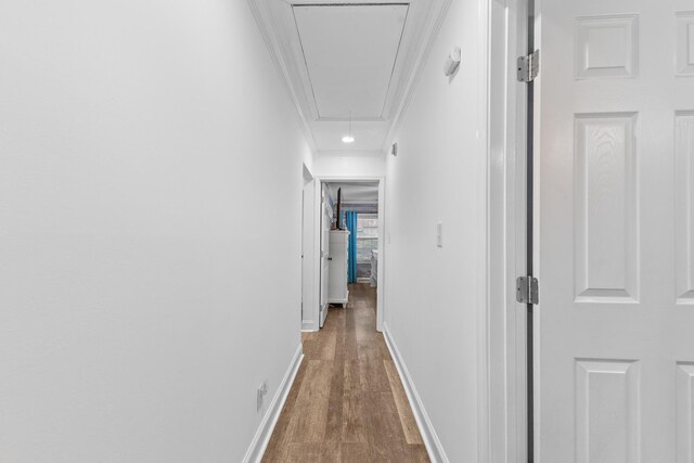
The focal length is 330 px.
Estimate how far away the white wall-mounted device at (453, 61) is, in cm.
150.3
